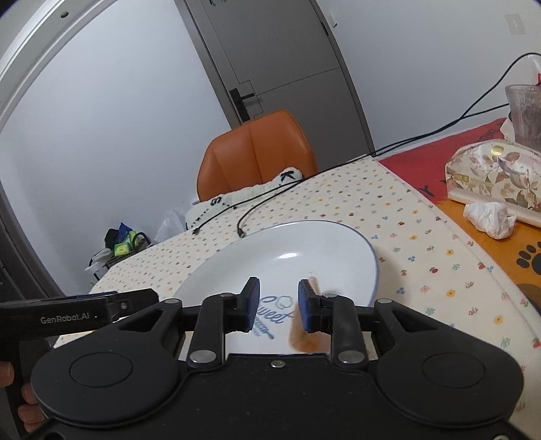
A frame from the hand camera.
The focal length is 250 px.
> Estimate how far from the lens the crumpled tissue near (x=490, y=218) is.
18.3 cm
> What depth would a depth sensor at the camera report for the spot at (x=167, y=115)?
152.9 cm
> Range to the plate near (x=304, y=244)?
27.4 cm
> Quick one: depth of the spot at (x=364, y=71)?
124.1 cm
